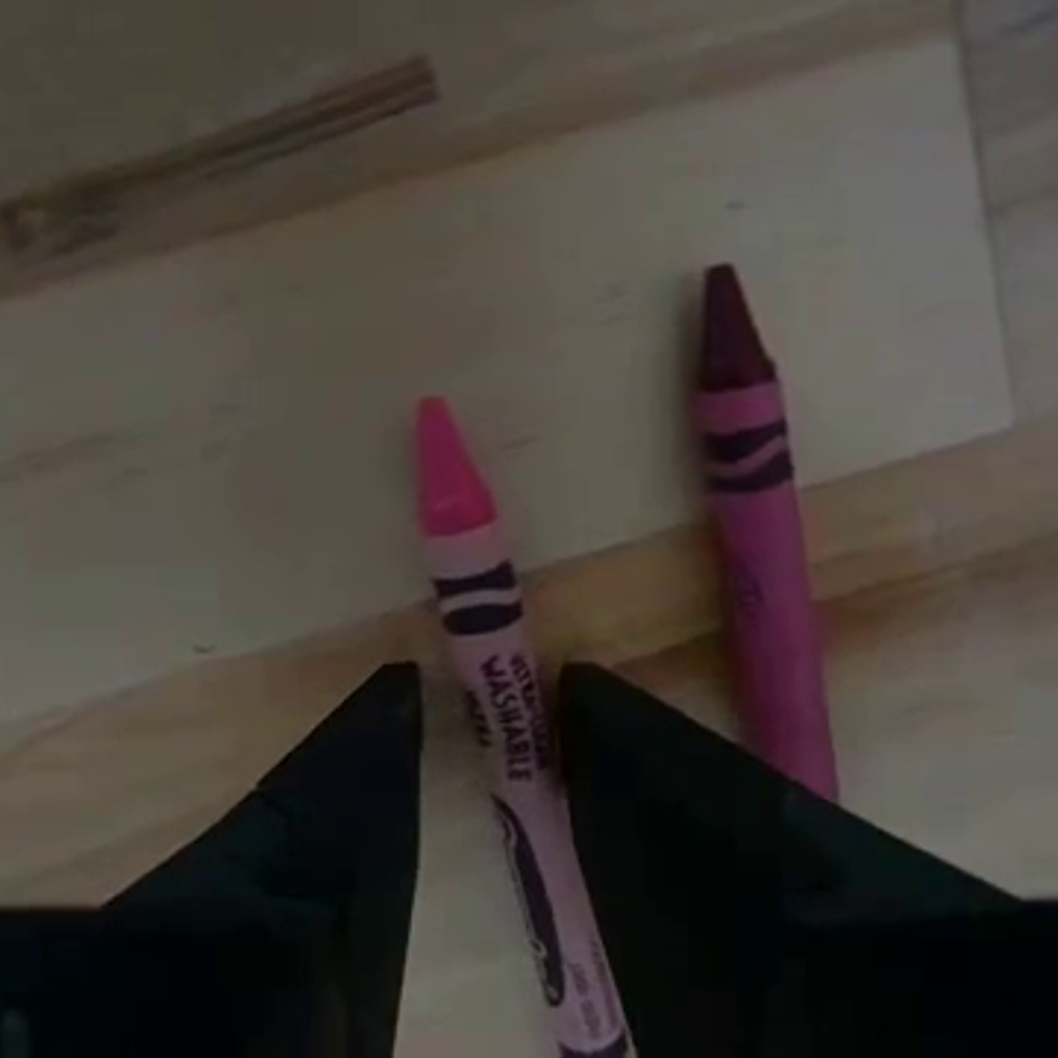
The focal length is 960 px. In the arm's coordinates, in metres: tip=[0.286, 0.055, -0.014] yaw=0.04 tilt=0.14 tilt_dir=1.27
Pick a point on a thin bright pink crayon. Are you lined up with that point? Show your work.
Thin bright pink crayon: pixel (483, 677)
Where the gripper would land: (500, 702)
Offset right in the picture ≈ -0.003 m
Offset up in the picture ≈ 0.006 m
Picture right, in the arm's axes = (cos(yaw), sin(yaw)) = (cos(0.04), sin(0.04)) = (0.999, 0.040)
Picture up, in the arm's axes = (-sin(yaw), cos(yaw)) = (-0.040, 0.999)
Move = offset right × picture right + offset up × picture up = -0.003 × (0.999, 0.040) + 0.006 × (-0.040, 0.999) = (-0.003, 0.006) m
Target = tip + move = (0.286, 0.055) + (-0.003, 0.006) = (0.283, 0.061) m
Distance to move = √((-0.003)² + 0.006²) = 0.007 m
Lined up (within 0.02 m)? 0.007 < 0.02, so yes
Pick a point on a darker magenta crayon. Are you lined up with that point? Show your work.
Darker magenta crayon: pixel (759, 542)
Where the gripper would land: (500, 702)
Offset right in the picture ≈ 0.025 m
Offset up in the picture ≈ 0.021 m
Picture right, in the arm's axes = (cos(yaw), sin(yaw)) = (cos(0.04), sin(0.04)) = (0.999, 0.040)
Picture up, in the arm's axes = (-sin(yaw), cos(yaw)) = (-0.040, 0.999)
Move = offset right × picture right + offset up × picture up = 0.025 × (0.999, 0.040) + 0.021 × (-0.040, 0.999) = (0.024, 0.022) m
Target = tip + move = (0.286, 0.055) + (0.024, 0.022) = (0.310, 0.077) m
Distance to move = √(0.024² + 0.022²) = 0.033 m
Lined up (within 0.02 m)? 0.033 ≥ 0.02, so no
